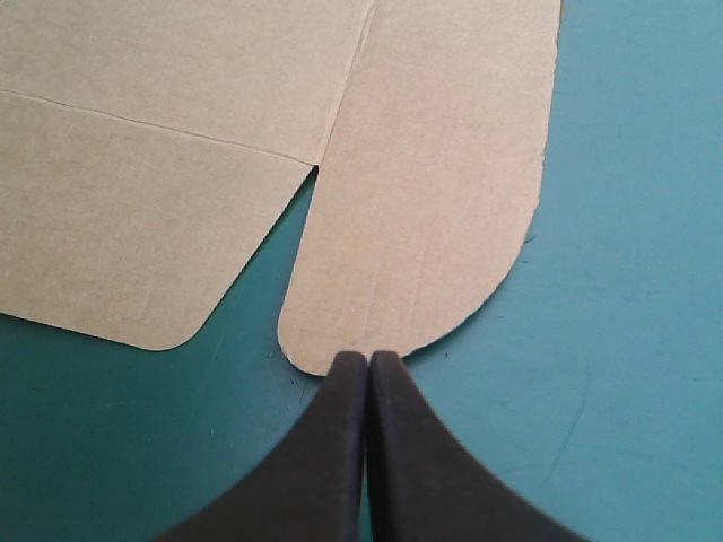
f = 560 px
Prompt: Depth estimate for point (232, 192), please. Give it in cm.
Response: About 24.6cm

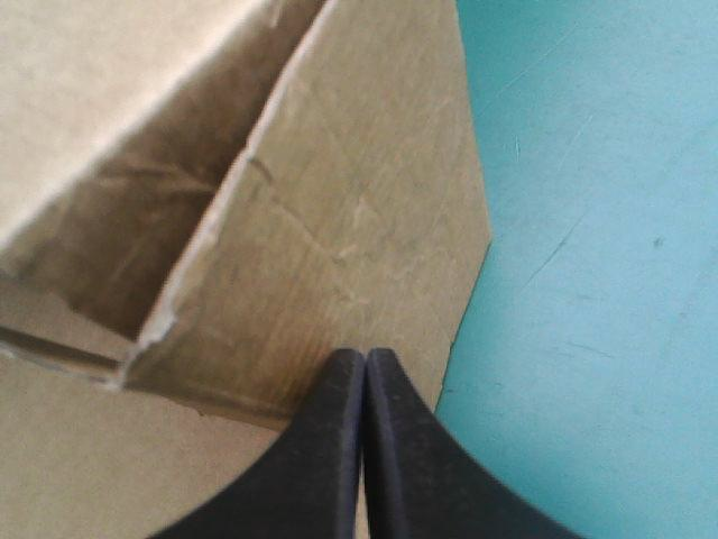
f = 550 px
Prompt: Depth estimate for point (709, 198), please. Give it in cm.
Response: About 23.8cm

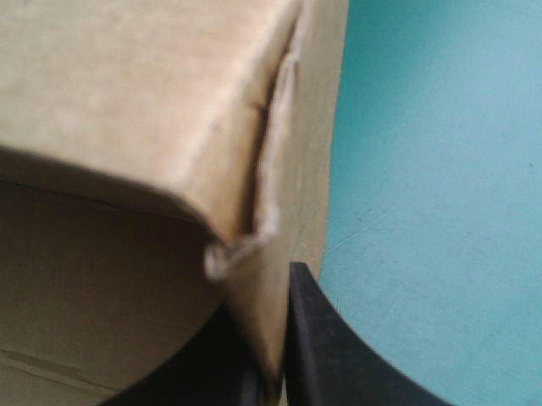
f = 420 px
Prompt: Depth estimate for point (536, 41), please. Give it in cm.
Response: About 32.2cm

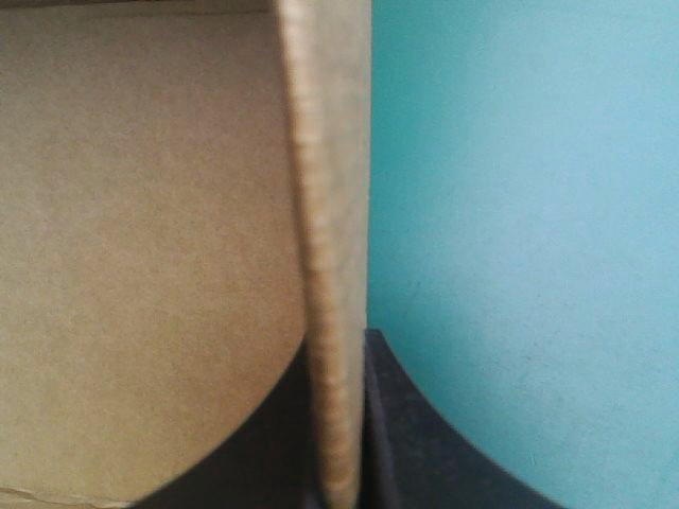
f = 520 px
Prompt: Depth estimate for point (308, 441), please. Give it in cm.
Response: About 7.5cm

